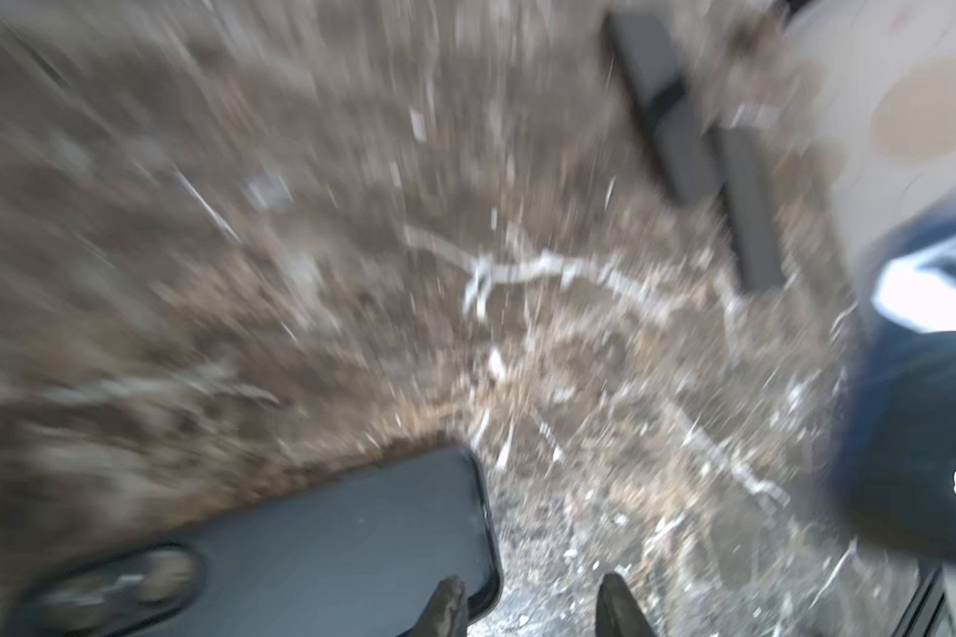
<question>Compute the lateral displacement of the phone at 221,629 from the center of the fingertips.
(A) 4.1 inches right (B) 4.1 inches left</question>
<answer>B</answer>
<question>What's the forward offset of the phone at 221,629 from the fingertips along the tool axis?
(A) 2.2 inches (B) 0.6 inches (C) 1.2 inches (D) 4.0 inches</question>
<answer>C</answer>
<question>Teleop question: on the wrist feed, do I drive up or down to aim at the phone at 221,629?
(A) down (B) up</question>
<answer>A</answer>
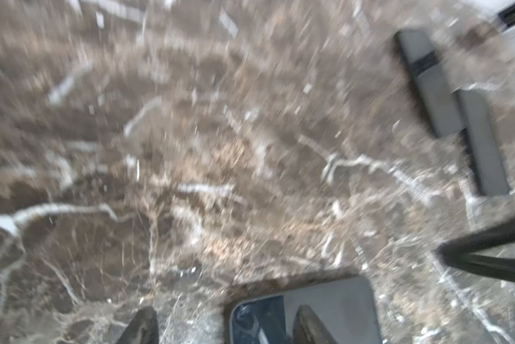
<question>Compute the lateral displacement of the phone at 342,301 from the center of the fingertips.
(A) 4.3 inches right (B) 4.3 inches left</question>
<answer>A</answer>
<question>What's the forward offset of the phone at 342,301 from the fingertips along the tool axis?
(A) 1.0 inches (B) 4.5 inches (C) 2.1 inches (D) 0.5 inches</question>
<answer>B</answer>
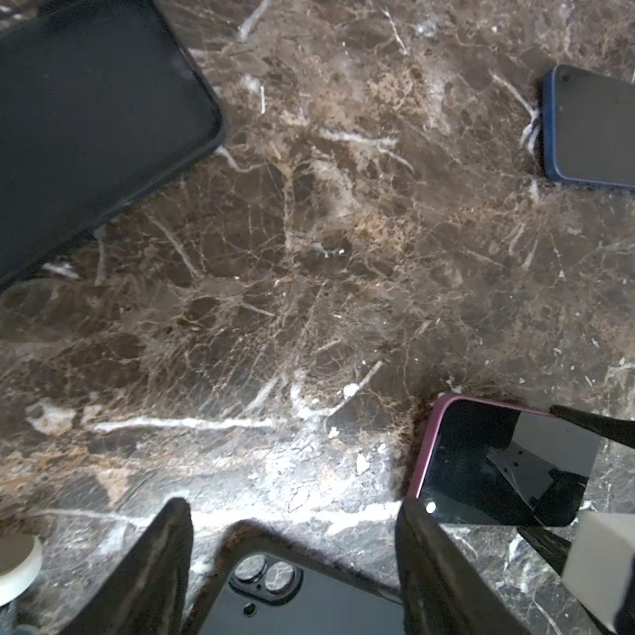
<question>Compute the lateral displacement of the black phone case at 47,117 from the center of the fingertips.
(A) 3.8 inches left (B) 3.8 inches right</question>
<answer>A</answer>
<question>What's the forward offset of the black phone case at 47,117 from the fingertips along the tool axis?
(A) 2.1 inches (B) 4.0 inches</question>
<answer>B</answer>
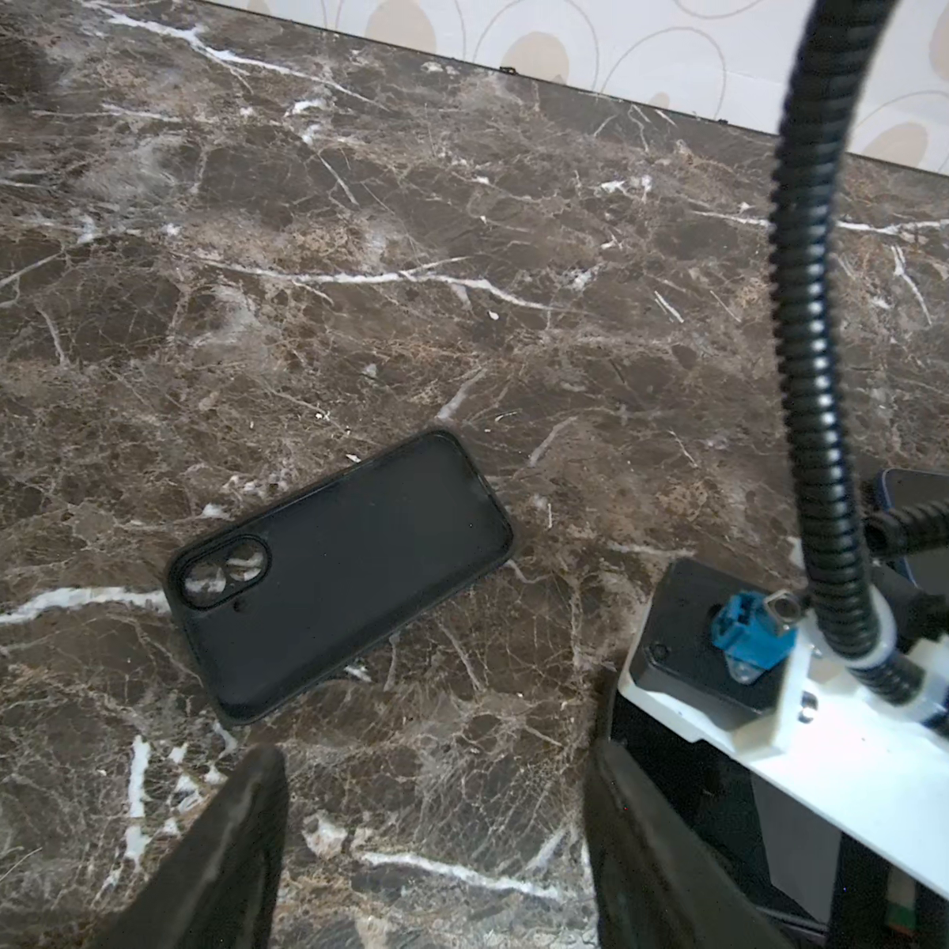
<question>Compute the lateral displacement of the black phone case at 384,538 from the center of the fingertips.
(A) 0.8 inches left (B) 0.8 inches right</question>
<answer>A</answer>
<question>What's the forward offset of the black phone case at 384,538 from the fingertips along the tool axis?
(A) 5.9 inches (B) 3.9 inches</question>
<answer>A</answer>
